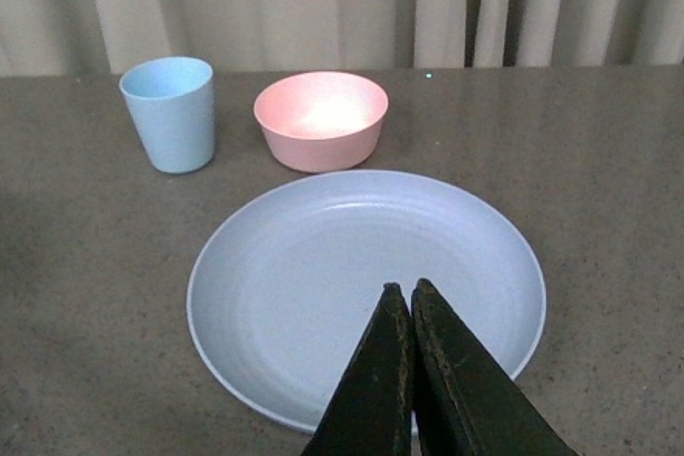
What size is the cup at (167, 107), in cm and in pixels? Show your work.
True span ≈ 10.1 cm
Edges: (164, 58), (172, 173)
Span in the image = sqrt((172 - 164)^2 + (173 - 58)^2) = 115 px
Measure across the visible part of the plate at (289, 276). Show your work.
True span ≈ 21.7 cm
Edges: (193, 336), (527, 246)
Span in the image = sqrt((527 - 193)^2 + (336 - 246)^2) = 346 px
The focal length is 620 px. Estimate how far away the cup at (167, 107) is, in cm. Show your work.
Depth = focal length * true span / span in the image = 620 * 10.1 / 115 = 54.5 cm
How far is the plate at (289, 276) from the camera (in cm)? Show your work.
Depth = focal length * true span / span in the image = 620 * 21.7 / 346 = 38.9 cm
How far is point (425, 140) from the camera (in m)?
0.573
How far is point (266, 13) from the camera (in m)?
0.666
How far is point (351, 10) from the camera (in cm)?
66.5
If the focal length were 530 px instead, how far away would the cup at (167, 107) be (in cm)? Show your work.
Depth = focal length * true span / span in the image = 530 * 10.1 / 115 = 46.5 cm
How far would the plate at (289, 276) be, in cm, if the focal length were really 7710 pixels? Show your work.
Depth = focal length * true span / span in the image = 7710 * 21.7 / 346 = 483.5 cm
